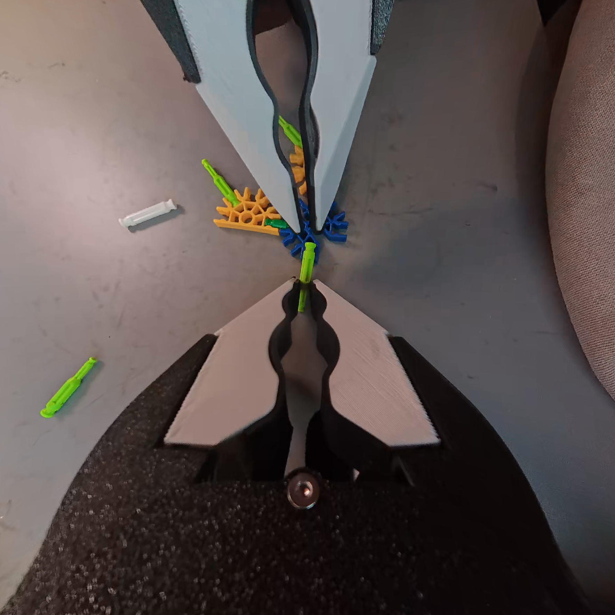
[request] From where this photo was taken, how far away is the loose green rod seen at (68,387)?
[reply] About 14.9 centimetres.
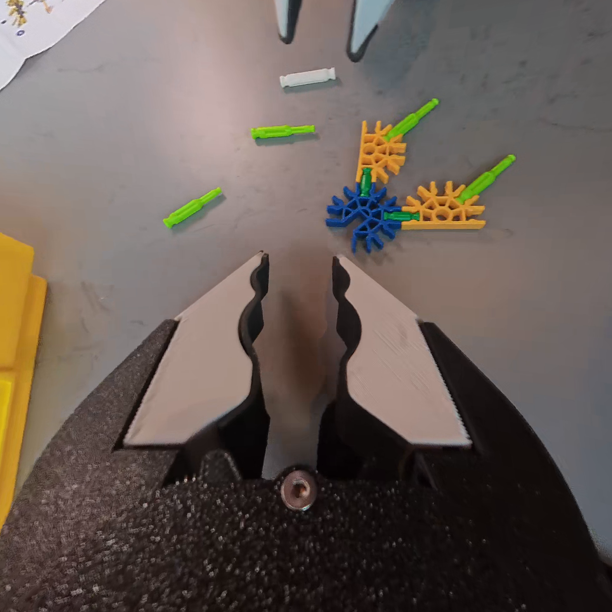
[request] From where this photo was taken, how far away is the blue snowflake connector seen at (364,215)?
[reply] About 15.6 centimetres.
